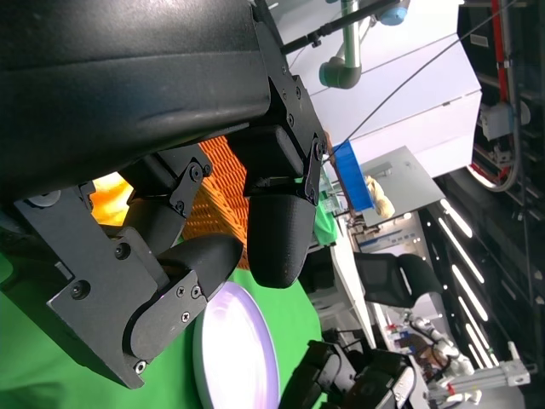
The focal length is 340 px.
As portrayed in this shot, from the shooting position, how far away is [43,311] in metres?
0.07

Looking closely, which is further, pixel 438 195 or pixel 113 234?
pixel 438 195

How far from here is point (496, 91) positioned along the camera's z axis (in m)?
3.84

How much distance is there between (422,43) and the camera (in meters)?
1.73

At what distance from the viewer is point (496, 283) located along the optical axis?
4.64 m

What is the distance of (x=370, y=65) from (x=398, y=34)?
19.5 centimetres

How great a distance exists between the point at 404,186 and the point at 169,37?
1577mm

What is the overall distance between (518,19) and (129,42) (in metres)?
4.11

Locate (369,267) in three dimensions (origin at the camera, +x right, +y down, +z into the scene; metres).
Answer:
(0.591, 0.407, 2.177)

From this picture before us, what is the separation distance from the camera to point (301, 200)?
12.8cm

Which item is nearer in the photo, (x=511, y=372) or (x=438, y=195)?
(x=438, y=195)

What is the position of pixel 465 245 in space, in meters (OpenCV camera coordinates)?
(2.733, 0.589, 4.845)

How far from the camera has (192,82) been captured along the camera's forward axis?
0.222 ft

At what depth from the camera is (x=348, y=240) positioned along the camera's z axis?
6.574ft

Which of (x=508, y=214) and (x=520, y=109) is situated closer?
(x=520, y=109)

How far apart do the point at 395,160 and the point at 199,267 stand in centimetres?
171.1

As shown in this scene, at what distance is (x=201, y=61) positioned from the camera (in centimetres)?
7.0

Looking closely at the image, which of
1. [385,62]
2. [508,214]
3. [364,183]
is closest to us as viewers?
[364,183]

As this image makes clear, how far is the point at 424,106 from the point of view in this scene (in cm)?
193.8

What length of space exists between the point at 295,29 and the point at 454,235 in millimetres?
4397

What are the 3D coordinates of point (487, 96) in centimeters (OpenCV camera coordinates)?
(251.9, -131.0, 397.6)

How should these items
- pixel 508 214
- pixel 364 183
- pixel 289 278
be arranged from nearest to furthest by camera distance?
pixel 289 278
pixel 364 183
pixel 508 214

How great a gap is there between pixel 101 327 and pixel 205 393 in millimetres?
307
